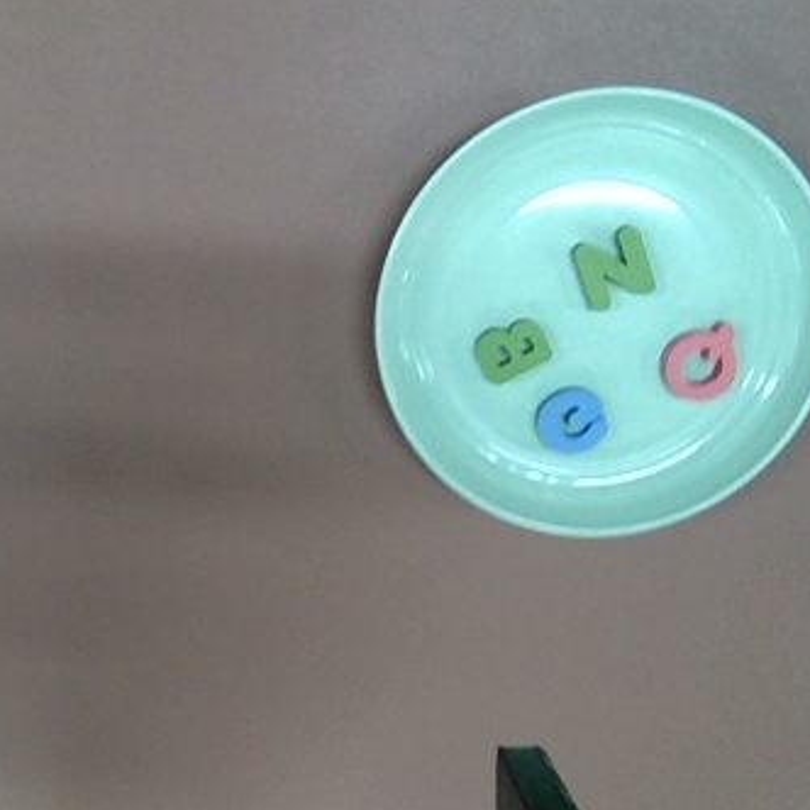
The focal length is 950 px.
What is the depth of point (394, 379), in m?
0.430
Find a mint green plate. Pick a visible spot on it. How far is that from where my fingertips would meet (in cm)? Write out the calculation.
Where the fingertips would meet: pixel (228, 769), depth ≈ 16.4 cm
Mint green plate: pixel (608, 293), depth ≈ 43.0 cm
Ahead = object depth - fingertip depth = 43.0 - 16.4 = 26.6 cm
Right of the fingertips ≈ 15.6 cm
Down from the fingertips ≈ -12.0 cm
Distance = sqrt(ahead^2 + right^2 + down^2) = sqrt(26.6^2 + 15.6^2 + (-12.0)^2) = 33.1 cm
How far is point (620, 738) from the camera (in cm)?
49.5
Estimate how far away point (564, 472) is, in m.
0.449
